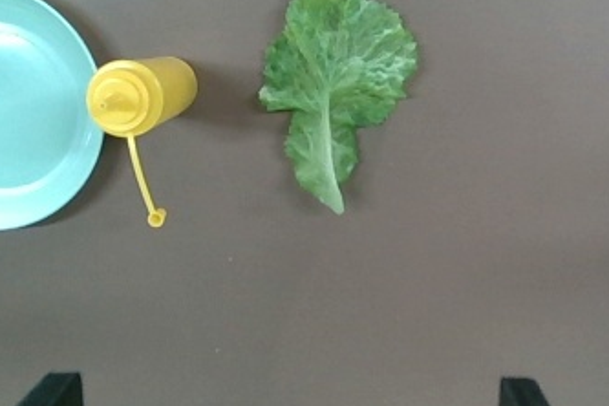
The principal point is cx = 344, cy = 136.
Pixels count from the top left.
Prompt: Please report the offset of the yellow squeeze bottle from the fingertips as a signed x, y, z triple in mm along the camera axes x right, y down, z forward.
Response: (-115, -84, 260)

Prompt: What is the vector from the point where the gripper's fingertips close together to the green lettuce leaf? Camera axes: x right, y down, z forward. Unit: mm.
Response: (9, -119, 387)

